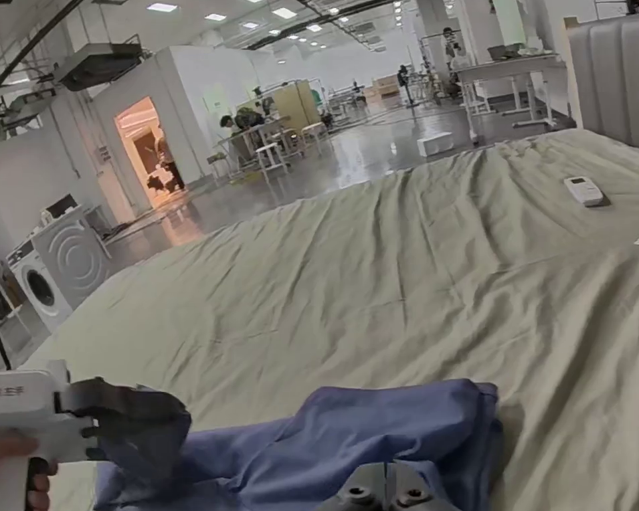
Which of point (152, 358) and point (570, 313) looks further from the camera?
point (152, 358)

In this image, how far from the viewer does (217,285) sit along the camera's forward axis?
0.865 metres

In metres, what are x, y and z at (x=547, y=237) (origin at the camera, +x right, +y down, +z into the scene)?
(0.357, -0.038, 0.527)

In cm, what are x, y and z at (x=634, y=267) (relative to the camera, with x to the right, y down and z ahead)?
(40.7, 0.3, 37.9)

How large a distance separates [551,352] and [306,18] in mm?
8441

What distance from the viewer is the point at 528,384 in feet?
1.017

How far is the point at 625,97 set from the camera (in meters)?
0.695

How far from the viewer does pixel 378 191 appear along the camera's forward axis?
1.053 meters

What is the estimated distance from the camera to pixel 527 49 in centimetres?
295.5

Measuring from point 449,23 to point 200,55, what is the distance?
5052 mm

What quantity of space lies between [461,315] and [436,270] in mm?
127

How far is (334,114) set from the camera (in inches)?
283.71

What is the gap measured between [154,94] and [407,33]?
511.8 cm

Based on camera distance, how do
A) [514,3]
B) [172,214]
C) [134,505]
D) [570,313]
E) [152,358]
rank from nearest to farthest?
[134,505] < [570,313] < [152,358] < [514,3] < [172,214]

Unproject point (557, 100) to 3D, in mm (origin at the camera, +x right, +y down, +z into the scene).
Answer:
(2290, -1658, 3136)

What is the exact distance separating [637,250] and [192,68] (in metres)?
8.248

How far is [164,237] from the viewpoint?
15.811 ft

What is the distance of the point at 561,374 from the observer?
0.988ft

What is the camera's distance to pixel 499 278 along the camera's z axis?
1.577ft

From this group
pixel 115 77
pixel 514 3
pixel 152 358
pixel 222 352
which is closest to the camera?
pixel 222 352

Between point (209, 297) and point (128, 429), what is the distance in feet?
1.717

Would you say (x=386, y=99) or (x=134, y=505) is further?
(x=386, y=99)

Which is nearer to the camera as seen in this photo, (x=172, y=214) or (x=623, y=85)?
(x=623, y=85)
